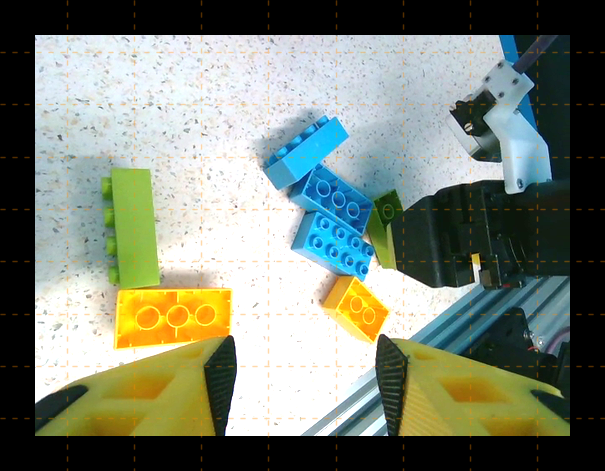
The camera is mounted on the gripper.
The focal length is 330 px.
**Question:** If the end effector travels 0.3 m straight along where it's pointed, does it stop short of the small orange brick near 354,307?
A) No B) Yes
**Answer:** A)

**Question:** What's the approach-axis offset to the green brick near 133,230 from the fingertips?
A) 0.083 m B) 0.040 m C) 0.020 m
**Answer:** A)

